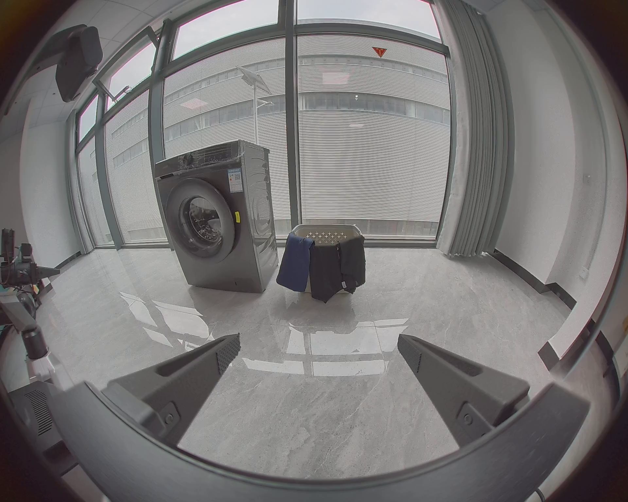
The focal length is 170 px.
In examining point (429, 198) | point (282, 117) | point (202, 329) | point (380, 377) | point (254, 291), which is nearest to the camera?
point (380, 377)

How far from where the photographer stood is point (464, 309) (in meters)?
0.767

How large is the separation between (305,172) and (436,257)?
141.4 cm

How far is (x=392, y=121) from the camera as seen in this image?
1.163m

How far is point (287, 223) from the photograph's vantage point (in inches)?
62.74

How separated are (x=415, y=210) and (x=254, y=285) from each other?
156.3cm

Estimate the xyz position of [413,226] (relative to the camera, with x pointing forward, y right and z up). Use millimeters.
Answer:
(1562, 1005, 241)

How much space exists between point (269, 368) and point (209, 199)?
79.6 cm

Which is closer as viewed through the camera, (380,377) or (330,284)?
(380,377)

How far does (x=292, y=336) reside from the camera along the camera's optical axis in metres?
0.721

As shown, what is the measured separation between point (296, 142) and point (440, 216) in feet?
5.087

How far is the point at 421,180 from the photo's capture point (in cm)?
136.4

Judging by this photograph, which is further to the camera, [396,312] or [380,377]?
[396,312]

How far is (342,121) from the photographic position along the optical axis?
120.2cm

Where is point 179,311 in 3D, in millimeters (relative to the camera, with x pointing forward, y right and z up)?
(819, -805, -362)

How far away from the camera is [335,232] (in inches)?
42.05

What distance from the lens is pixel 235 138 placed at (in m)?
1.257

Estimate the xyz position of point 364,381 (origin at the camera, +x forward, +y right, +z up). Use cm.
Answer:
(51.4, 18.3, -48.0)

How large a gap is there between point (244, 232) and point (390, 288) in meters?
0.918

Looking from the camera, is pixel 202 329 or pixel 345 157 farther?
pixel 345 157

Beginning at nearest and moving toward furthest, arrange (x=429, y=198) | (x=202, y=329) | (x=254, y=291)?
(x=202, y=329), (x=254, y=291), (x=429, y=198)

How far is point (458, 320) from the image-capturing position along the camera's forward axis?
707mm

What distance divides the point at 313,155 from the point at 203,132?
42.92 inches
